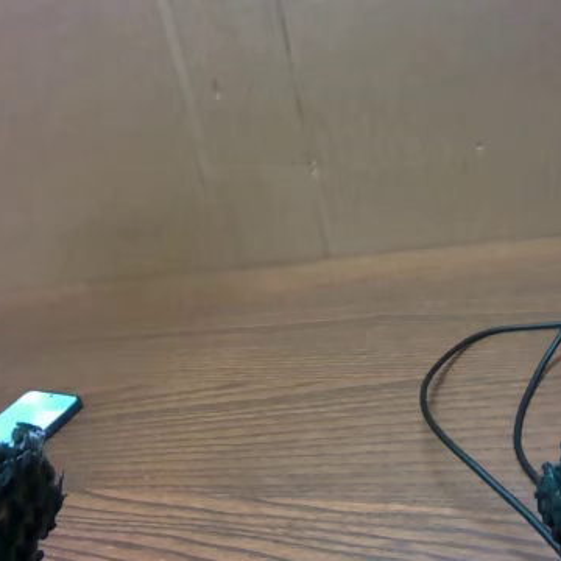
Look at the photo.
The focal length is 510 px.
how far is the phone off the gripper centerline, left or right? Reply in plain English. I'd say 24.3 centimeters left.
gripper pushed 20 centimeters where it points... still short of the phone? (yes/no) yes
